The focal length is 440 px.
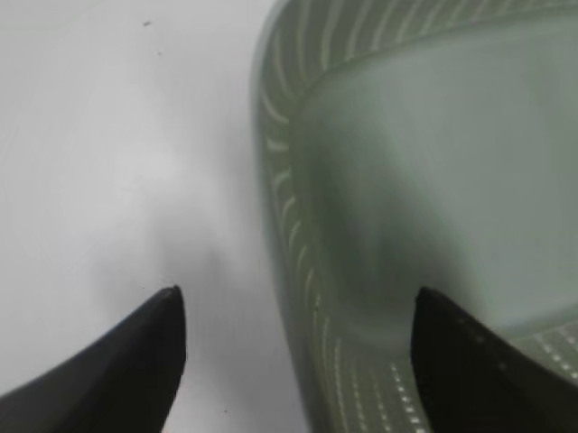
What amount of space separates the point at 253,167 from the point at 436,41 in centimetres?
9.6

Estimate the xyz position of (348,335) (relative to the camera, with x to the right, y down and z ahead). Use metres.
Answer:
(0.026, 0.059, 0.196)

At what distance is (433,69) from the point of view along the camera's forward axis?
7.65 inches

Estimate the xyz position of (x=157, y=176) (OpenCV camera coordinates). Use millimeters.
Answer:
(-52, -10, 176)

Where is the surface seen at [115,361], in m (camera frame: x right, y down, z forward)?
(-0.032, 0.029, 0.082)

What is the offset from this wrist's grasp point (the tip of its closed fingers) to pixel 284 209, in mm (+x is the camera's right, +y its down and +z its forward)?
(-4, -28, 67)

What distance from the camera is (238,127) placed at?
0.594 ft

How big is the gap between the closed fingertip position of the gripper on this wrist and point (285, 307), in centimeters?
7.1

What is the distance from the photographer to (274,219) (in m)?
0.187

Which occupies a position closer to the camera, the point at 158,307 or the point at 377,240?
the point at 158,307

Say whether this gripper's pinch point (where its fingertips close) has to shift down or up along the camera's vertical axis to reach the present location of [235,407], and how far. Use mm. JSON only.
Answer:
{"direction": "down", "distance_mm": 55}

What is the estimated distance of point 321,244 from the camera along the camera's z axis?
191 mm

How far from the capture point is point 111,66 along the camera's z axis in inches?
6.70

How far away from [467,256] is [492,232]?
0.017 m

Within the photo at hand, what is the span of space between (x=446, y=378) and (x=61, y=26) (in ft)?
0.562

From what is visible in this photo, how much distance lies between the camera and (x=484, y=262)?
0.207m

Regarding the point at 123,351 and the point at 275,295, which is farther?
the point at 275,295

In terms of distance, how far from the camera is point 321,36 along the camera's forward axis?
7.16 inches

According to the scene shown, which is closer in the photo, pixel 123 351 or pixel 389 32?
pixel 123 351

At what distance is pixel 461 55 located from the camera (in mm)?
196

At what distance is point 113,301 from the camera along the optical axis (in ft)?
0.577

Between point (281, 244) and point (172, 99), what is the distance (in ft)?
0.240

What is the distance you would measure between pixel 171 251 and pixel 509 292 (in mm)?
156

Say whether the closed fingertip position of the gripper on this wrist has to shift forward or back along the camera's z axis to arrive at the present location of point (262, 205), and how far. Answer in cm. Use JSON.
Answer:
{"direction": "forward", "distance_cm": 6.5}
